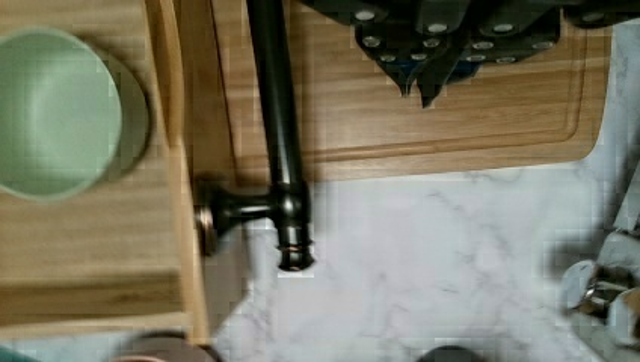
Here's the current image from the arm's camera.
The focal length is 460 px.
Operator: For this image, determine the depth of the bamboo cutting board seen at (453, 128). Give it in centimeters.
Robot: 34.5
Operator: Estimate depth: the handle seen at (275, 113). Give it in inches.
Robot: 11.2
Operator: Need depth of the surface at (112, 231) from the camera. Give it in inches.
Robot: 14.2
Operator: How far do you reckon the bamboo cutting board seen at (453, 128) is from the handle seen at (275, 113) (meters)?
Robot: 0.139
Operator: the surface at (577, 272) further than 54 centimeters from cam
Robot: Nope
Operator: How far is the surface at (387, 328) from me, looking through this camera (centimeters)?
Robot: 37.7
